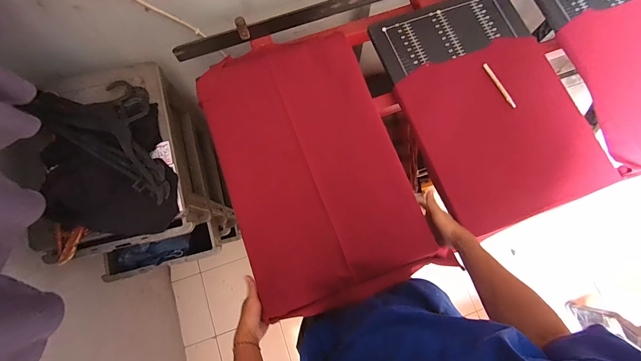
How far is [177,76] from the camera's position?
101.4 cm

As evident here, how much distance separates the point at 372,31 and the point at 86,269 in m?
1.310

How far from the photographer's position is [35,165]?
2.518 ft

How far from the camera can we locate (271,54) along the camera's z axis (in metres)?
0.759

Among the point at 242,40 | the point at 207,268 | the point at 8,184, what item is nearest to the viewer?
the point at 8,184

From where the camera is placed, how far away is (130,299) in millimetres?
1278

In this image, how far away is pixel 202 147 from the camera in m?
1.102

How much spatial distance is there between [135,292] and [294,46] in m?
1.275

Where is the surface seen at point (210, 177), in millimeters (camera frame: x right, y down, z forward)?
(-429, -12, 1123)

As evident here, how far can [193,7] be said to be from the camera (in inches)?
30.34

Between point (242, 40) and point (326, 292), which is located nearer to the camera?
point (326, 292)

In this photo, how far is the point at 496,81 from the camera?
2.447 ft

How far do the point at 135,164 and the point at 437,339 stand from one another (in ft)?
2.318

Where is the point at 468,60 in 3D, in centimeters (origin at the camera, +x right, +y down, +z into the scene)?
(38.6, -31.3, 75.5)

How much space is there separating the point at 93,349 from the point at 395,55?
145.4 centimetres

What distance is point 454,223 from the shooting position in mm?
634

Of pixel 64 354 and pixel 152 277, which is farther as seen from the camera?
pixel 152 277

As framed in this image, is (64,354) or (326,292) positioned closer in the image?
(326,292)

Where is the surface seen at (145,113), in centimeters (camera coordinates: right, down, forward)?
(-45.7, -17.4, 75.4)

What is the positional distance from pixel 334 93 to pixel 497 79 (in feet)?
1.386

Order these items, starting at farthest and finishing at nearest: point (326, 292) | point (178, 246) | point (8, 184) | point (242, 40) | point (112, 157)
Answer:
point (178, 246) → point (242, 40) → point (112, 157) → point (326, 292) → point (8, 184)

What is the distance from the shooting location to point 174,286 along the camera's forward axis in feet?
4.946

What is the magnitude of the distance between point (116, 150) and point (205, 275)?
3.374ft
